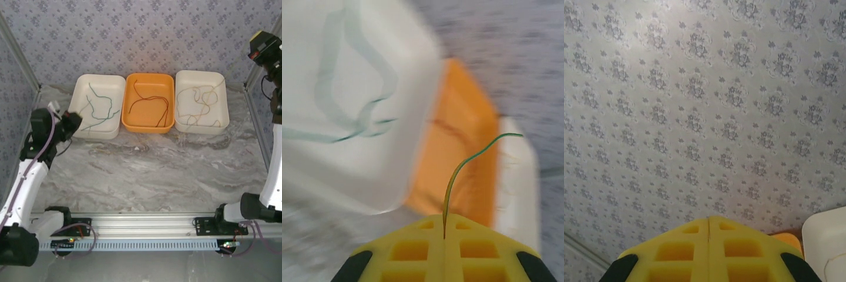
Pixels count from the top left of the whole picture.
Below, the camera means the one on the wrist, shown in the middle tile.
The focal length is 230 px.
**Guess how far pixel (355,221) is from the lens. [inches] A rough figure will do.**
13 in

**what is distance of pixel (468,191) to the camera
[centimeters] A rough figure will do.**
54 cm

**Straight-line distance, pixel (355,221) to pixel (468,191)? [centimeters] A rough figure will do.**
29 cm

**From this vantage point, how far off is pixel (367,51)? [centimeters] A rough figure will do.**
43 cm

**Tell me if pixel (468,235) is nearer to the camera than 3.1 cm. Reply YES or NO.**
NO

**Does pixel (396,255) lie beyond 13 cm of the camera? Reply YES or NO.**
NO

